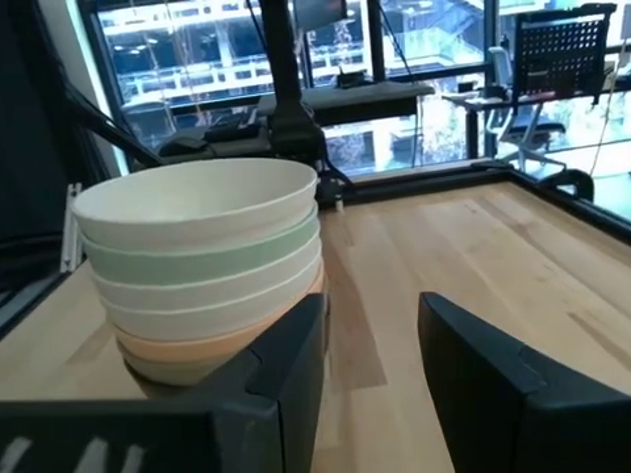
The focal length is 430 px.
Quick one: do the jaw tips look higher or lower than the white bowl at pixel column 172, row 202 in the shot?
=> The jaw tips are lower in the shot.
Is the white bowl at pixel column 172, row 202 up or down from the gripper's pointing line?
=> Move down.
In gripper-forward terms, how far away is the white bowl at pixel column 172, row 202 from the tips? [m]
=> About 0.215 m, forward only.
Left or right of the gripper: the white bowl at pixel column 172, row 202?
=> Left!
